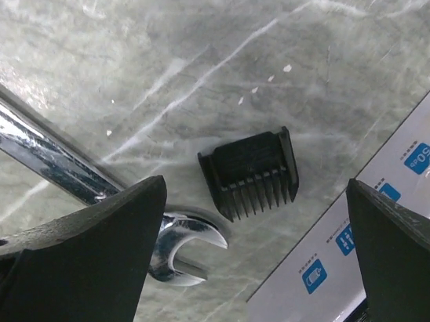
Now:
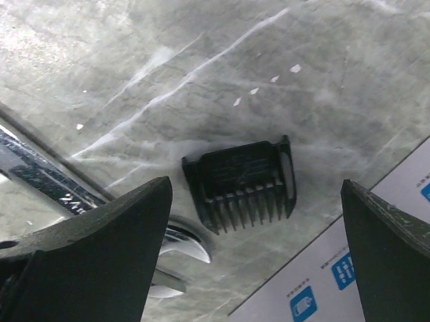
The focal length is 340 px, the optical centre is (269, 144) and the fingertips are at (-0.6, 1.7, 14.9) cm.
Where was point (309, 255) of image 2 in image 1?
[315, 234]
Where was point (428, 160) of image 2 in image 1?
[407, 137]
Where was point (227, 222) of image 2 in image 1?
[241, 210]
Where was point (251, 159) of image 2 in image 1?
[257, 148]
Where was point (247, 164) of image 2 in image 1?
[254, 152]
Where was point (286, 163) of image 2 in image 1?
[287, 150]
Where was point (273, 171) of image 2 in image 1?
[277, 158]
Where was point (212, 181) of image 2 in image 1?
[225, 171]
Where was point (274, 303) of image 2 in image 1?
[287, 281]
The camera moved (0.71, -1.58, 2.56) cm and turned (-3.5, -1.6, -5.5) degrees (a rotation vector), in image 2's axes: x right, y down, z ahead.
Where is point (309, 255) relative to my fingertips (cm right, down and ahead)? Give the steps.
Match in image 1: (315, 234)
Lens distortion: small
Corrected for the turn = (315, 234) rotated by (3.5, 1.6, 5.5) degrees = (316, 217)
Disparity in y = 217 - 255 = -38 px
Pixels from centre = 217 - 144 = 73 px
Depth = (focal length * move down - pixels from centre * move ahead) / disparity = (340 * (-1.58) - 73 * 2.56) / (-38) = (-537.2 - 186.88) / (-38) = -724.08 / (-38) = 19.1 cm
Right of the camera = (x - centre x) * depth / focal length = (309 - 269) * 19.1 / 340 = 2.2 cm
Down from the camera = (y - centre y) * depth / focal length = (255 - 144) * 19.1 / 340 = 6.2 cm
Offset = (right, down, depth) - fingertips = (2.2, 6.2, 19.1) - (-0.6, 1.7, 14.9) = (2.8, 4.5, 4.2) cm
Between the fingers? no
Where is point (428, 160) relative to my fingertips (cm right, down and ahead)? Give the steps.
Match in image 1: (407, 137)
Lens distortion: small
Corrected for the turn = (407, 137) rotated by (3.5, 1.6, 5.5) degrees = (419, 130)
Disparity in y = 130 - 160 = -30 px
Pixels from centre = 130 - 144 = -14 px
Depth = (focal length * move down - pixels from centre * move ahead) / disparity = (340 * (-1.58) - (-14) * 2.56) / (-30) = (-537.2 - (-35.84)) / (-30) = -501.36 / (-30) = 16.7 cm
Right of the camera = (x - centre x) * depth / focal length = (428 - 269) * 16.7 / 340 = 7.8 cm
Down from the camera = (y - centre y) * depth / focal length = (160 - 144) * 16.7 / 340 = 0.8 cm
Offset = (right, down, depth) - fingertips = (7.8, 0.8, 16.7) - (-0.6, 1.7, 14.9) = (8.4, -0.9, 1.8) cm
Between the fingers? no
